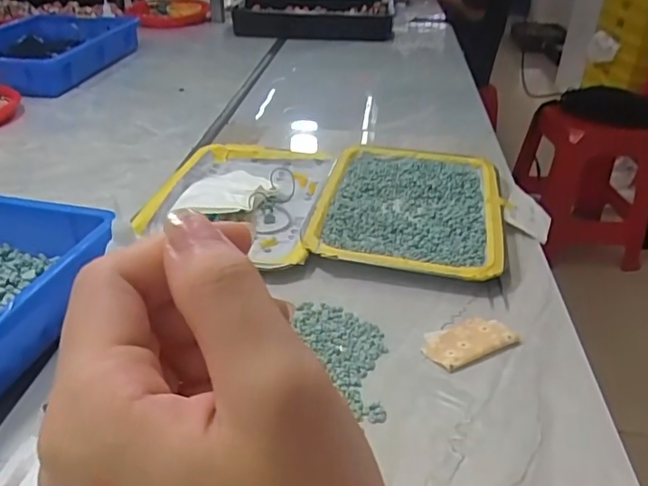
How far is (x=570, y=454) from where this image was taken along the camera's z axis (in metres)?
0.360

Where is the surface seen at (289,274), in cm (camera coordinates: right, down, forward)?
(-3.1, 2.8, 50.4)

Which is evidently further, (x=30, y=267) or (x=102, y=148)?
(x=102, y=148)

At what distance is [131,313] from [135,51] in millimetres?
1278

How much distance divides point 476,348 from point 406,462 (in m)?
0.119

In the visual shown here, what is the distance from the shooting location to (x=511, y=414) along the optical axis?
384mm

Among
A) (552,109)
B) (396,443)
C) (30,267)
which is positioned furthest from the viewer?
(552,109)

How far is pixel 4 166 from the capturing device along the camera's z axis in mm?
711

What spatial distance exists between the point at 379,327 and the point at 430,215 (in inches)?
7.83

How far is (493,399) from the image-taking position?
1.294 ft

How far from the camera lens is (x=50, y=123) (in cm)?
85.8

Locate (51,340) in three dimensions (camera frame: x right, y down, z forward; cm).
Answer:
(-20.9, 7.4, 42.0)

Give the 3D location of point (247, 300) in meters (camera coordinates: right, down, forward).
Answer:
(-0.016, 0.012, 0.116)

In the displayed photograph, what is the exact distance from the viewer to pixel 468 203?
2.065 feet

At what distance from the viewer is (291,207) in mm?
627

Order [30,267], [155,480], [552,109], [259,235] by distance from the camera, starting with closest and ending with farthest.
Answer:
[155,480], [30,267], [259,235], [552,109]

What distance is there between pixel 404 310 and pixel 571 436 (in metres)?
0.160

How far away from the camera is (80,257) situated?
42.1 cm

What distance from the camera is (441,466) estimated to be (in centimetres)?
34.8

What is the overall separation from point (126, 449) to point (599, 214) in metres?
2.914

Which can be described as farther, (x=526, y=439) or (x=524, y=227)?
(x=524, y=227)

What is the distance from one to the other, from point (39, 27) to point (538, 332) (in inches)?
57.42

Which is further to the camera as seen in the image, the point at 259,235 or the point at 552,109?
the point at 552,109
